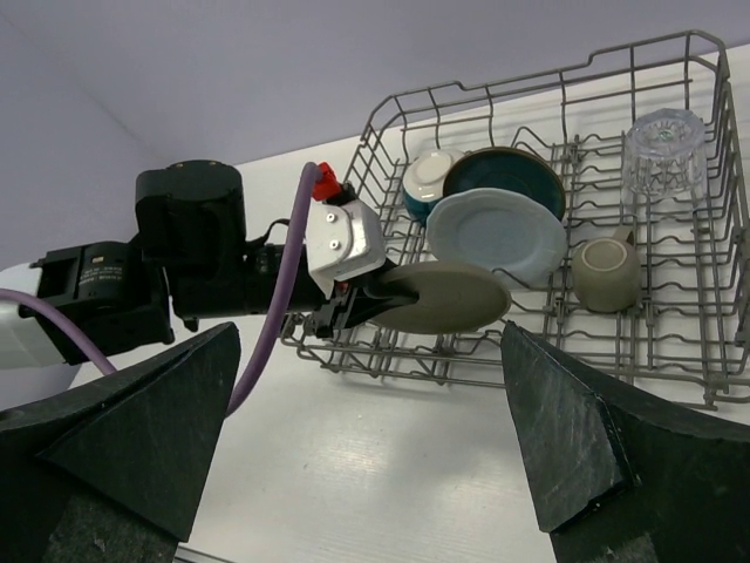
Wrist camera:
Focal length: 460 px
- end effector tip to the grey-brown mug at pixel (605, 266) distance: 36.4 centimetres
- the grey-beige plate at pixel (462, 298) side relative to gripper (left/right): right
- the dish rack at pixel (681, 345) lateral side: right
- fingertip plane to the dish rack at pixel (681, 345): 14.9 centimetres
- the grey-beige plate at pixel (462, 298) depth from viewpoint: 42.7 centimetres
